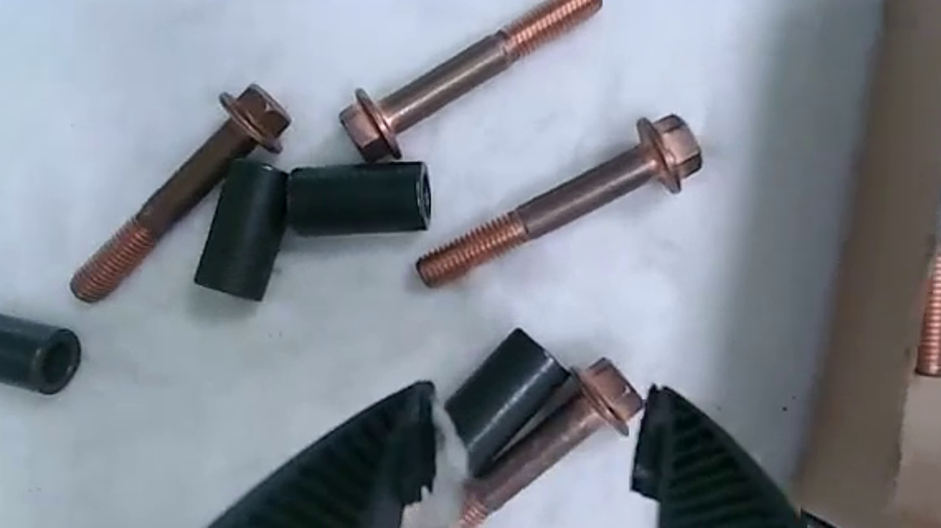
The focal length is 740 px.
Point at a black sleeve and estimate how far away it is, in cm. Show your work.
Location: (509, 386)
Edges: (463, 441), (544, 349)
Size in the image = sqrt((544 - 463)^2 + (441 - 349)^2) = 123 px
Actual size: about 2.8 cm
Distance from the camera = focal length * actual size / size in the image = 740 * 2.8 / 123 = 16.8 cm
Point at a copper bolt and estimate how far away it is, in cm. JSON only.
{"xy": [522, 457], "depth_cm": 17.4}
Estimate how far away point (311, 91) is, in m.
0.199
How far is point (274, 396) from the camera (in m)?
0.193
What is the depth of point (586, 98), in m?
0.189
